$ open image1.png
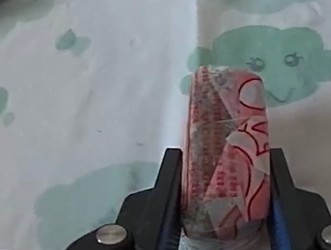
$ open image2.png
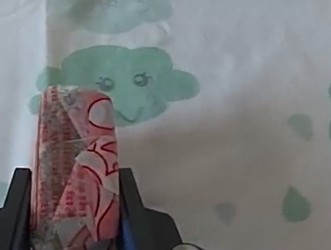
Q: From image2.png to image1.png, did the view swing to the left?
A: Yes.
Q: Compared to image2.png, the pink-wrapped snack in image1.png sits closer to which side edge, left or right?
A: Right.
